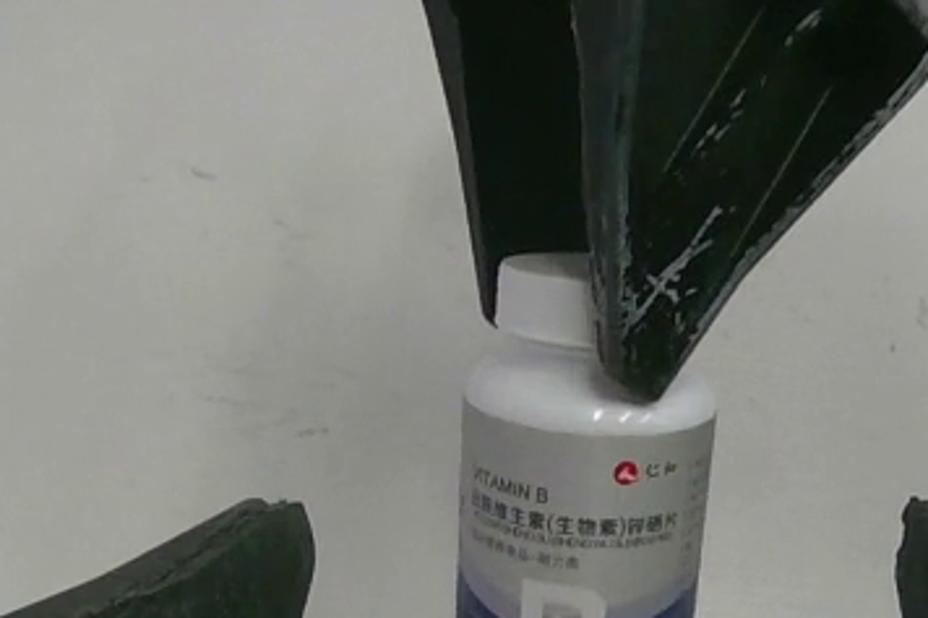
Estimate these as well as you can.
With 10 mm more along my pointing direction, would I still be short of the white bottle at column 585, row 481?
yes
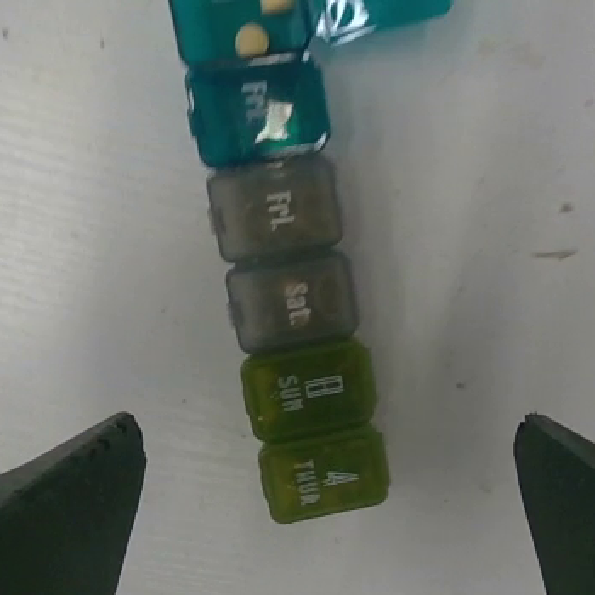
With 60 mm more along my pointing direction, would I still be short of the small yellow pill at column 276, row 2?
yes
